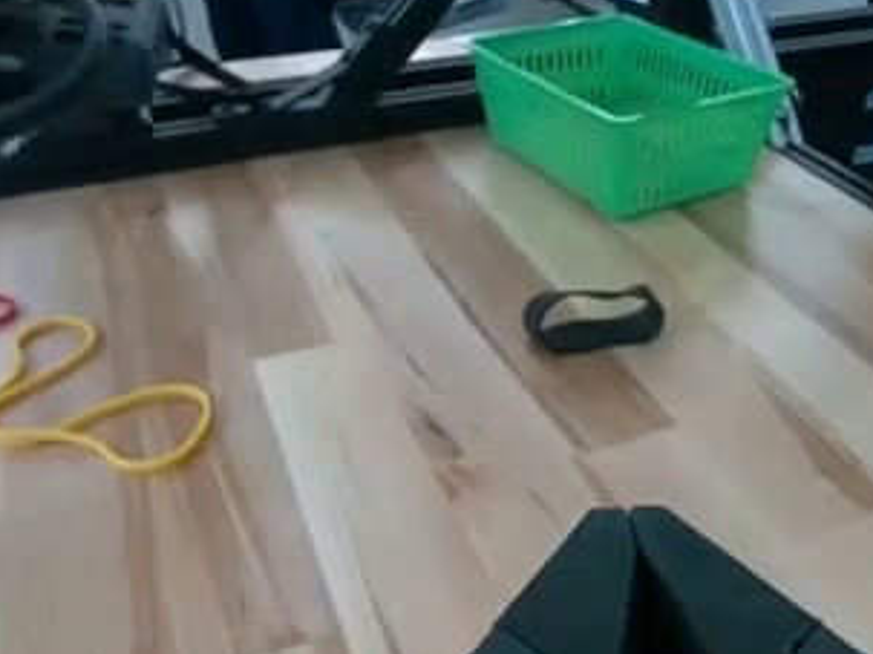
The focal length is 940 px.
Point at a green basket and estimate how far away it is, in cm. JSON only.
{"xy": [655, 133], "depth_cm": 43.8}
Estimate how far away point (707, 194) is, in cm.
48.8
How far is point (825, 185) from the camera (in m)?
0.504
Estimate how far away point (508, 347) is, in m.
0.374
